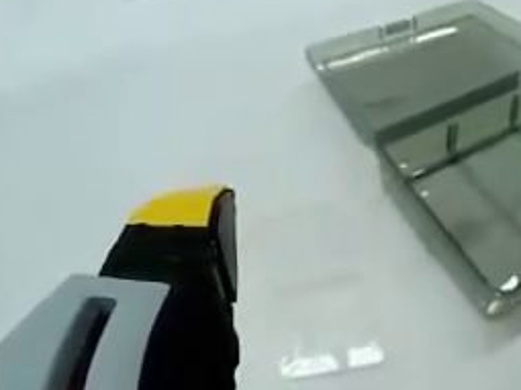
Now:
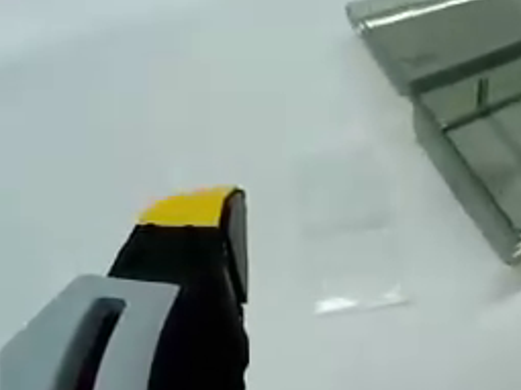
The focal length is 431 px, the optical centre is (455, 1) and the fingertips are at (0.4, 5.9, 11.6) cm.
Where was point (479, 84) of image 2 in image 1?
[448, 130]
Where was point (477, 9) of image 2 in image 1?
[443, 49]
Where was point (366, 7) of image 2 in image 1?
[328, 49]
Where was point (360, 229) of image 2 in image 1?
[329, 288]
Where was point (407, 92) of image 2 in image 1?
[372, 142]
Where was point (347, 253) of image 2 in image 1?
[317, 313]
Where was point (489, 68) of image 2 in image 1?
[458, 112]
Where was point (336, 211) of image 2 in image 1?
[302, 270]
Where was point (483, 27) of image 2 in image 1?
[450, 69]
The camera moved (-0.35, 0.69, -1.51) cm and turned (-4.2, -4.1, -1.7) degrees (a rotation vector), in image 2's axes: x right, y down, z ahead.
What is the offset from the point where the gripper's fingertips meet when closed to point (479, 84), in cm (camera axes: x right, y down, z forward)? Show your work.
In image 1: (448, 130)
Lens distortion: too large to triangulate
Estimated depth ≈ 28.0 cm
Right of the camera = (x − centre x) × depth / focal length = (479 − 455) × 28.0 / 431 = 1.6 cm
Down from the camera = (y − centre y) × depth / focal length = (84 − 1) × 28.0 / 431 = 5.4 cm
From the fingertips = (right, down, depth) − fingertips = (1.6, 5.4, 28.0) − (0.4, 5.9, 11.6) = (1.2, -0.5, 16.4) cm
Between the fingers? no
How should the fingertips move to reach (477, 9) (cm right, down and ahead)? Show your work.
In image 1: (443, 49)
Lens distortion: small
With the camera's turn undone = (443, 49) rotated by (4.2, 4.1, 1.7) degrees = (473, 17)
Shift in y = 17 − 9 = 8 px, too small to triangulate
Estimated depth ≈ 35.2 cm
Right of the camera = (x − centre x) × depth / focal length = (477 − 455) × 35.2 / 431 = 1.8 cm
Down from the camera = (y − centre y) × depth / focal length = (9 − 1) × 35.2 / 431 = 0.7 cm
From the fingertips = (right, down, depth) − fingertips = (1.8, 0.7, 35.2) − (0.4, 5.9, 11.6) = (1.4, -5.2, 23.6) cm
Between the fingers? no
